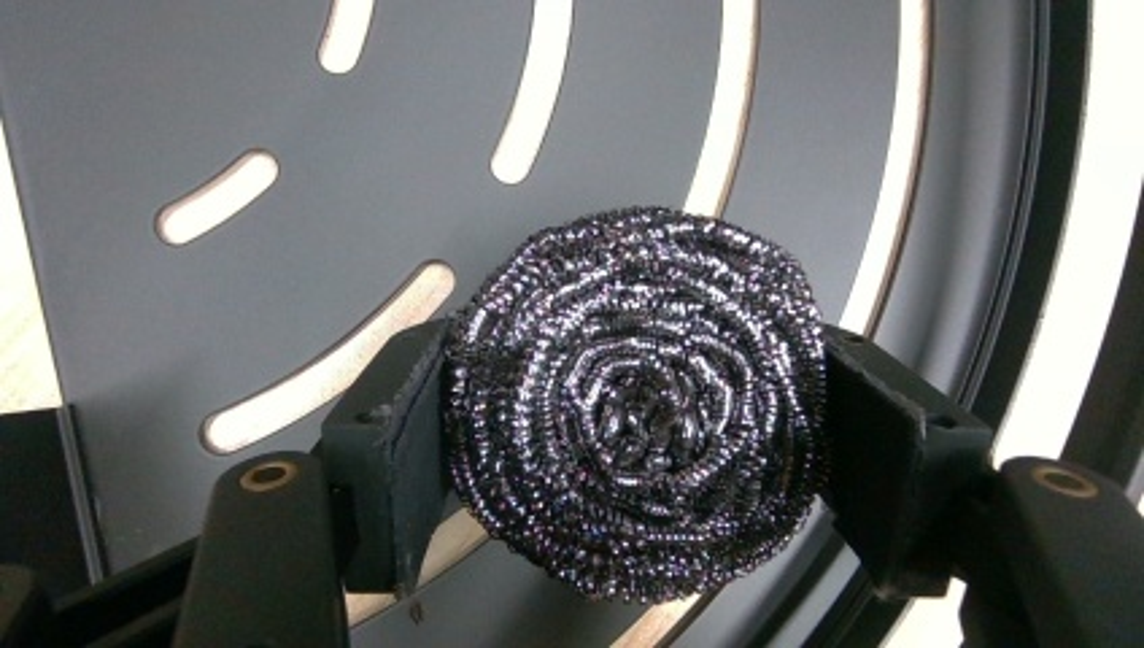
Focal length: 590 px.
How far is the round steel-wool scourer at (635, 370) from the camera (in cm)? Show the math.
Actual size ≈ 5.5 cm
Endpoints: (635, 209), (635, 598)
Size in pixels = 598 − 209 = 389 px
Distance = focal length × actual size ÷ size in pixels = 590 × 5.5 ÷ 389 = 8.3 cm
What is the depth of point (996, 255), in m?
0.130
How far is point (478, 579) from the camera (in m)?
0.116
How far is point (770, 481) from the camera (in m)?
0.083
